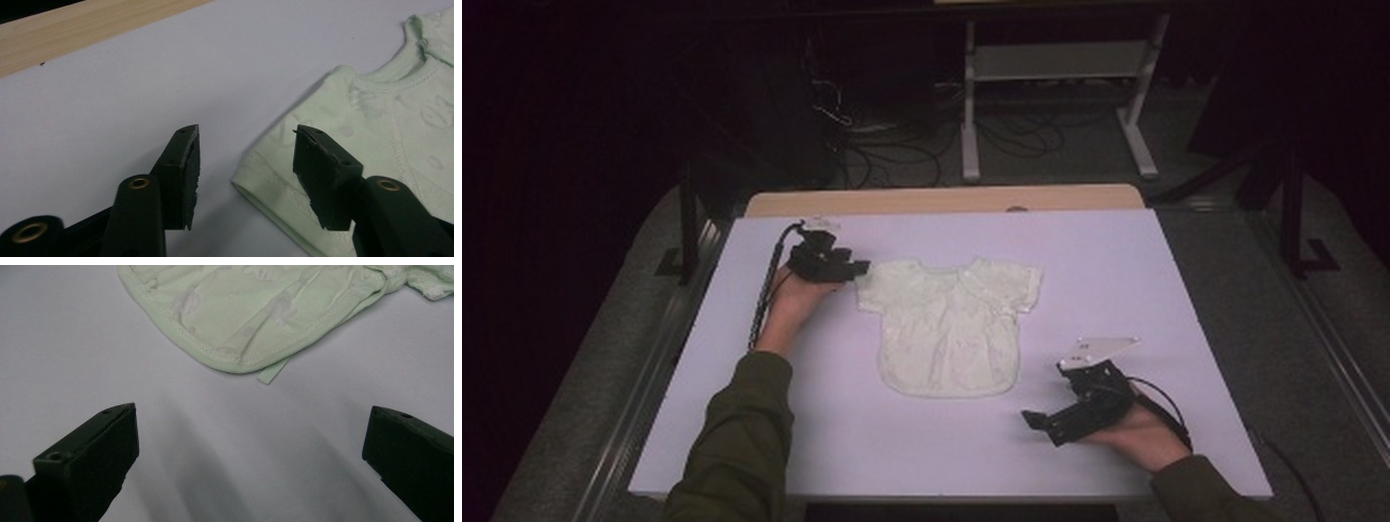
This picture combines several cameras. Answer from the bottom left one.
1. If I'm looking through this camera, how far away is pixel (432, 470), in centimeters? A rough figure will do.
6 centimeters
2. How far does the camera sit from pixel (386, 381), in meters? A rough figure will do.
0.12 meters
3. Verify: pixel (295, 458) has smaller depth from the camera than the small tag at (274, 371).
yes
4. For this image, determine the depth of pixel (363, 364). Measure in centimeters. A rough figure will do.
13 centimeters
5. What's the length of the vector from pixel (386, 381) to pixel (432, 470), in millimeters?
77 millimeters
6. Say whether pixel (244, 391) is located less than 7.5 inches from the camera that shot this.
yes
